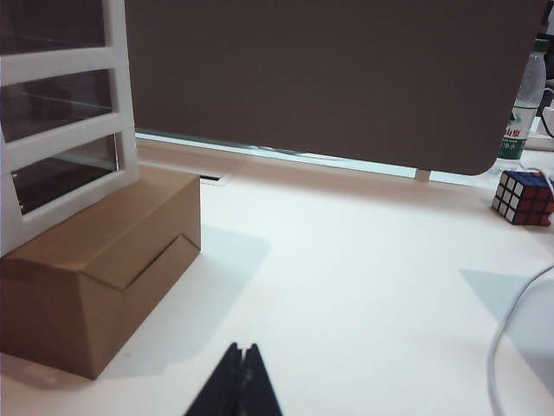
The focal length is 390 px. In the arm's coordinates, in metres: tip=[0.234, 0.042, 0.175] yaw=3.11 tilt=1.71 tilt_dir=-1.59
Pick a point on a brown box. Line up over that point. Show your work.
Brown box: pixel (83, 283)
Spot straight below the gripper: below the picture
Error right in the picture ~ -0.109 m
Error up in the picture ~ 0.130 m
Picture right, in the arm's axes = (cos(yaw), sin(yaw)) = (cos(3.11), sin(3.11)) = (-1.000, 0.032)
Picture up, in the arm's axes = (-sin(yaw), cos(yaw)) = (-0.032, -1.000)
Move = error right * picture right + error up * picture up = -0.109 * (-1.000, 0.032) + 0.130 * (-0.032, -1.000) = (0.105, -0.133) m
New position = tip + move = (0.234, 0.042) + (0.105, -0.133) = (0.339, -0.091) m
Distance to move = sqrt(0.105**2 + (-0.133)**2) = 0.169 m
Lined up before moving (within 0.02 m)? 0.169 >= 0.02, so no
